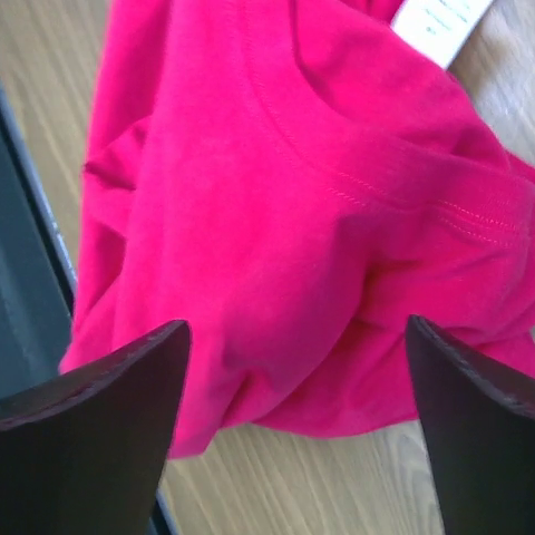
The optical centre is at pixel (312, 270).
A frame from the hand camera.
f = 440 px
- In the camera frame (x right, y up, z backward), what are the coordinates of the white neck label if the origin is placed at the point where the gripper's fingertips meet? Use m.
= (0.050, 0.107, -0.008)
